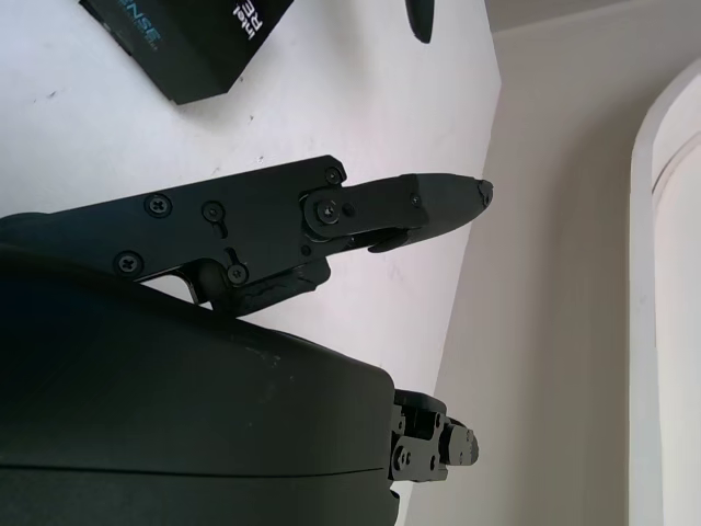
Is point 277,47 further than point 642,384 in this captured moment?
No

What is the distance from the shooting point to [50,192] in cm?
20.2

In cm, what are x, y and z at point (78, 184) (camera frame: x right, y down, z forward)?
(-14.0, -4.0, 21.2)

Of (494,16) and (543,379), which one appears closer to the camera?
(543,379)

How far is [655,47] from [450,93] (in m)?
0.552

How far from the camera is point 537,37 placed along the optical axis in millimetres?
1045

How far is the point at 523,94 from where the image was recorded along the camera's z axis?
99.7cm

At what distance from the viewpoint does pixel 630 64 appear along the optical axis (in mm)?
920

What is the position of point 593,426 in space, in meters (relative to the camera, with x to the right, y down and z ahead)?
(0.371, 0.259, 0.678)

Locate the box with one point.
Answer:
[185, 38]

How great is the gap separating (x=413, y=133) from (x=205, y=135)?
366 millimetres

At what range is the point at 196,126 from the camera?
0.273m

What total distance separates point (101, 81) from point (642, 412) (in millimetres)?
679

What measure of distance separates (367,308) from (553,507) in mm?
452

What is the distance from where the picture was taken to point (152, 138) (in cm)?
24.7

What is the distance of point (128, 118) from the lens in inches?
9.19

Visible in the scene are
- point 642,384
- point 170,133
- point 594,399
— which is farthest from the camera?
point 594,399

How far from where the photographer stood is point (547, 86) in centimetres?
98.1
